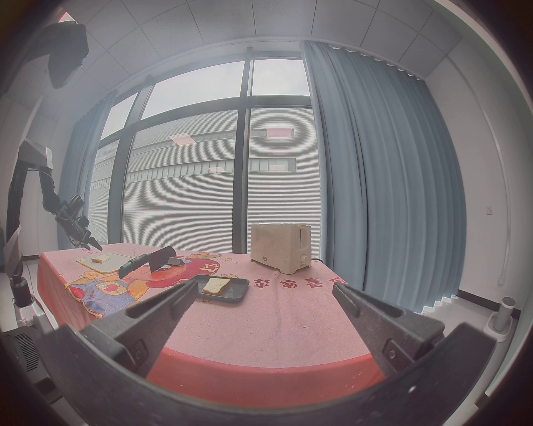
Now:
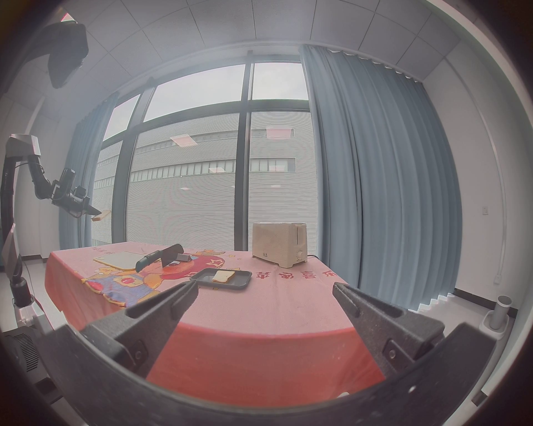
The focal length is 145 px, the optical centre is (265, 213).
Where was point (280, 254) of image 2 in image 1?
[282, 259]
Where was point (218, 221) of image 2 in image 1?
[216, 222]
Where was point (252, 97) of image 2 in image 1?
[252, 93]
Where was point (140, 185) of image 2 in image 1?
[137, 185]
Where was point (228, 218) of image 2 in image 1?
[227, 220]
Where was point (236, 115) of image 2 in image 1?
[235, 113]
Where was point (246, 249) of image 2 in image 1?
[244, 251]
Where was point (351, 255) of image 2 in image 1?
[356, 258]
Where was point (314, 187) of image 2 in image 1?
[316, 186]
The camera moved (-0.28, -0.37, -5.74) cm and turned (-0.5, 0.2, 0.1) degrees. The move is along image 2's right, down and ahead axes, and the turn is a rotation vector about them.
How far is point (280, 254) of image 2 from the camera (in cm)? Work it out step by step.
Same point in image 1: (282, 259)
Lens distortion: small
With the camera's turn undone = (282, 259) rotated by (0.5, -0.2, -0.1) degrees = (282, 258)
Shift in y = 258 - 254 = 4 px, too small to triangulate
Estimated depth: about 51.6 cm
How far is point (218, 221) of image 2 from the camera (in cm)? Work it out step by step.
Same point in image 1: (216, 222)
Lens distortion: small
With the camera's turn undone = (216, 222) rotated by (0.5, -0.2, -0.1) degrees = (215, 221)
Shift in x = 215 - 218 = -3 px, too small to triangulate
Estimated depth: about 116.2 cm
